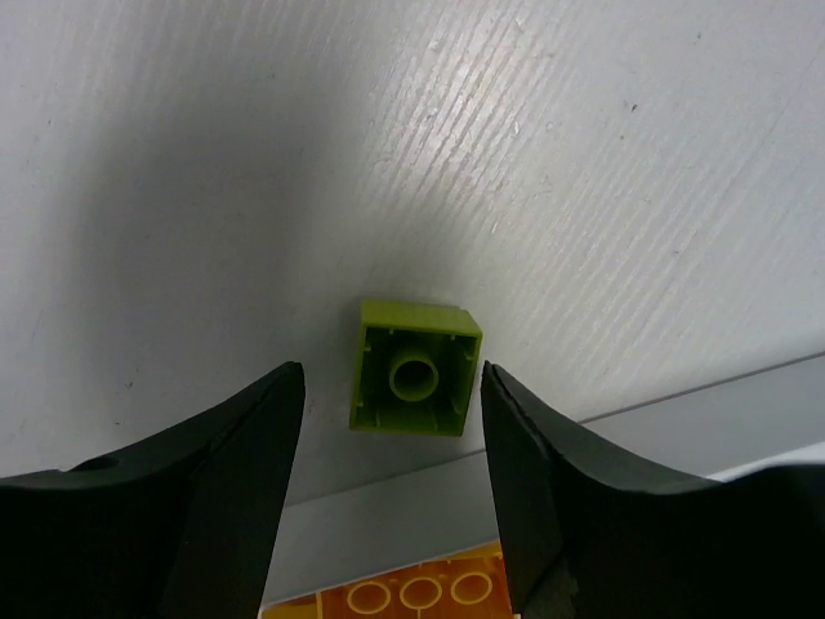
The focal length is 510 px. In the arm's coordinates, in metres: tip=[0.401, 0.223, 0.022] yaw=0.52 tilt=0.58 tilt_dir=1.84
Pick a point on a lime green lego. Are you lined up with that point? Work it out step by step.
Lime green lego: pixel (419, 348)
Spot straight below the gripper: (391, 373)
Offset right in the image ≈ 0.006 m
Offset up in the image ≈ 0.013 m
Image right, in the arm's axes = (cos(yaw), sin(yaw)) = (cos(0.52), sin(0.52)) = (0.868, 0.497)
Image up, in the arm's axes = (-sin(yaw), cos(yaw)) = (-0.497, 0.868)
Move = offset right × image right + offset up × image up = 0.006 × (0.868, 0.497) + 0.013 × (-0.497, 0.868) = (-0.001, 0.014) m
New position = tip + move = (0.401, 0.223) + (-0.001, 0.014) = (0.400, 0.237) m
Distance to move = √((-0.001)² + 0.014²) = 0.014 m
Lined up (within 0.02 m)? 0.014 < 0.02, so yes
